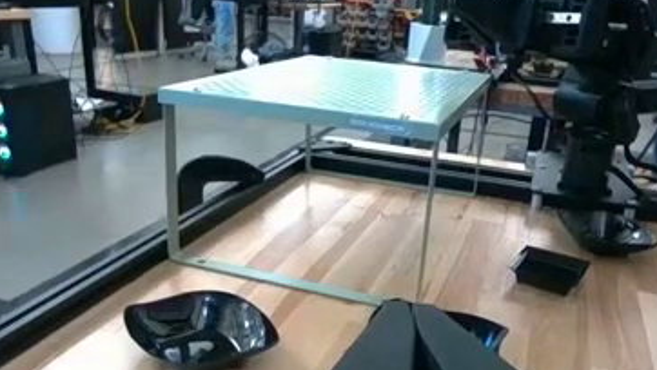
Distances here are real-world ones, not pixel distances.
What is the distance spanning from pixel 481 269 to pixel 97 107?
4.330 m

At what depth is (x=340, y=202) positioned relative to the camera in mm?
686

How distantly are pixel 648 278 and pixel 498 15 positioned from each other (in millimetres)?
283

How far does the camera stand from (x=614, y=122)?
2.120ft

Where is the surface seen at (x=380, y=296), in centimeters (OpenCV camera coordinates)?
(4.3, 9.2, 47.9)

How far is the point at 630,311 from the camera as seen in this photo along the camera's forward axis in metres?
0.468

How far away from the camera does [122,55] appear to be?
488.3cm

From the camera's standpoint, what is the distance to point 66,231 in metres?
2.689

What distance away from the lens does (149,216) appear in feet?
9.472

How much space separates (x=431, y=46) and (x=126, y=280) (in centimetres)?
155.9

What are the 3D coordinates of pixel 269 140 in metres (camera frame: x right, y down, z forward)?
(-0.408, -0.307, 4.243)

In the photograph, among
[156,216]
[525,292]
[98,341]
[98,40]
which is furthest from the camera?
[98,40]

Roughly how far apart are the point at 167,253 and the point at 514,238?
0.346 m

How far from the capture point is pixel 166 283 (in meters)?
0.488

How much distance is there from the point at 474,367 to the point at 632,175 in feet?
2.469

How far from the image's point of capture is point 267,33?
478.2cm

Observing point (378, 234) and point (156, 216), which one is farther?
point (156, 216)

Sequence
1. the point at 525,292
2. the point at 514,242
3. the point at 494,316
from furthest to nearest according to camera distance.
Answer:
1. the point at 514,242
2. the point at 525,292
3. the point at 494,316

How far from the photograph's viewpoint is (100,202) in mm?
3032

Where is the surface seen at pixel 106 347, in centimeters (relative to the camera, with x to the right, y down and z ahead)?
(-14.9, 11.0, 39.7)

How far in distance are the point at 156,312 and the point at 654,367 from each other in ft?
1.152

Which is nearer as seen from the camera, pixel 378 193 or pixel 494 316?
pixel 494 316
